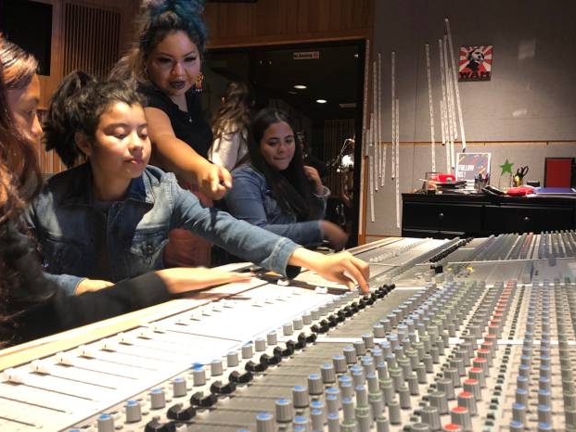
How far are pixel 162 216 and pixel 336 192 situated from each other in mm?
2209

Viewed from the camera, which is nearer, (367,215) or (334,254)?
(334,254)

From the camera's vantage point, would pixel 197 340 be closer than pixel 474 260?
Yes

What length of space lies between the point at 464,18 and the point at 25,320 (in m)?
4.09

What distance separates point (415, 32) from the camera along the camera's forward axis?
447cm

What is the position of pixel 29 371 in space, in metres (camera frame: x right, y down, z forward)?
(-0.31, 0.18, 0.68)

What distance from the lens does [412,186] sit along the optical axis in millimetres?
4471

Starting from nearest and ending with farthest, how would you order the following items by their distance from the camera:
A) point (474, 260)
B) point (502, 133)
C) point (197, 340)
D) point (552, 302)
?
point (197, 340) < point (552, 302) < point (474, 260) < point (502, 133)

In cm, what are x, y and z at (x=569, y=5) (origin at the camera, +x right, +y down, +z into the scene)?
(196, -146, 405)

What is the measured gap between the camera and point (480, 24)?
4.27 m

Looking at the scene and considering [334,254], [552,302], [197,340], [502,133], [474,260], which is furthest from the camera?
[502,133]

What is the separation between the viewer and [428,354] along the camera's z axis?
69cm

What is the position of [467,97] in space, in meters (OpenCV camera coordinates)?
(1.33, -0.88, 4.32)

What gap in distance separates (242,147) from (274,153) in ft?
0.46

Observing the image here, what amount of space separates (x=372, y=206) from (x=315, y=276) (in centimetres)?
327

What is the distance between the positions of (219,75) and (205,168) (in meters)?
1.57

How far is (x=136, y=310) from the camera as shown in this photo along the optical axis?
1109 millimetres

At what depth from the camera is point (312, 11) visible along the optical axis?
476 cm

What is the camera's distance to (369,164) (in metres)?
4.60

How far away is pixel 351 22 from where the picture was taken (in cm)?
466

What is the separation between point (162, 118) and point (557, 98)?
339 centimetres

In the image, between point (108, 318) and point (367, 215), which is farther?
point (367, 215)

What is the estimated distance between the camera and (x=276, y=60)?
186 inches
